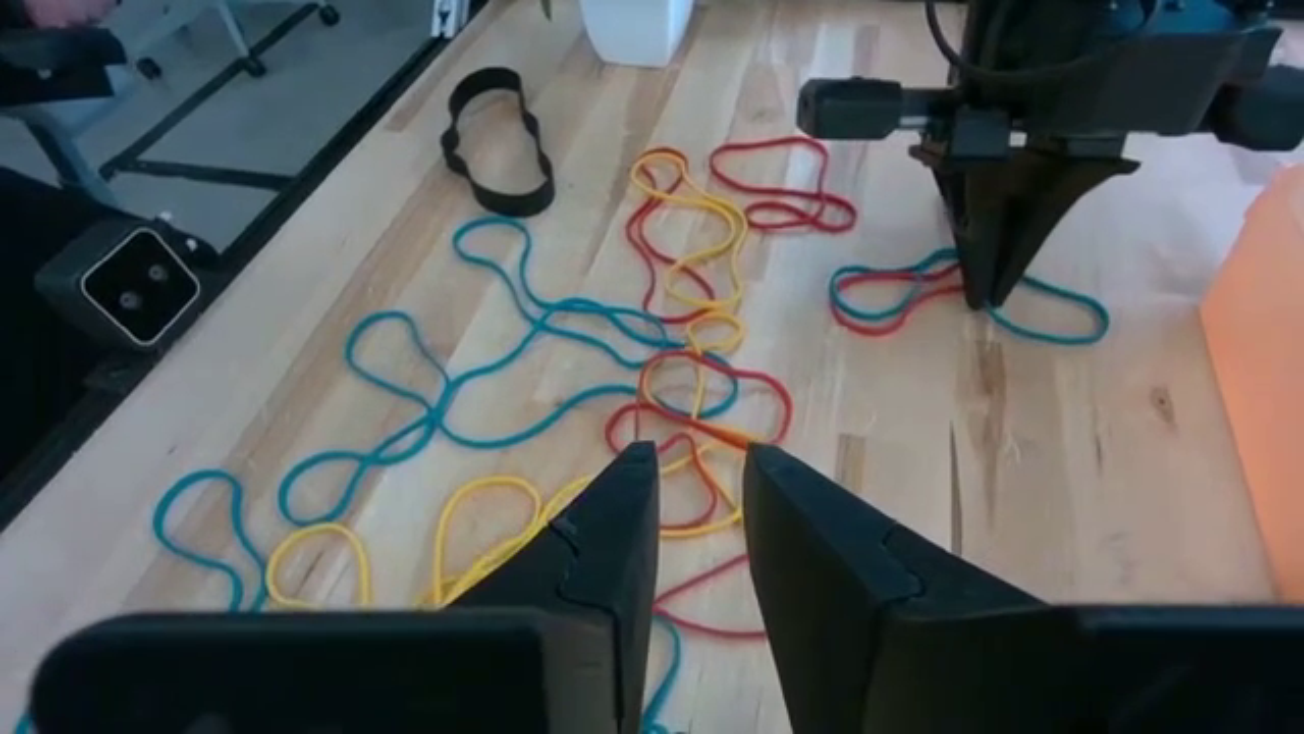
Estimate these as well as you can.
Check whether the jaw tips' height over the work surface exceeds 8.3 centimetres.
Yes.
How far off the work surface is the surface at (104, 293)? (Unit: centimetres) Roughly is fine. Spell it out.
Four centimetres.
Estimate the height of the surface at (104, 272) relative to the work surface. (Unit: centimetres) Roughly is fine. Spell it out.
Five centimetres.
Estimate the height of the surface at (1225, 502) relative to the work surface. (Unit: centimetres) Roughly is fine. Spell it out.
Zero centimetres.
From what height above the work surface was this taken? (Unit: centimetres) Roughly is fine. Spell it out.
Twenty-three centimetres.
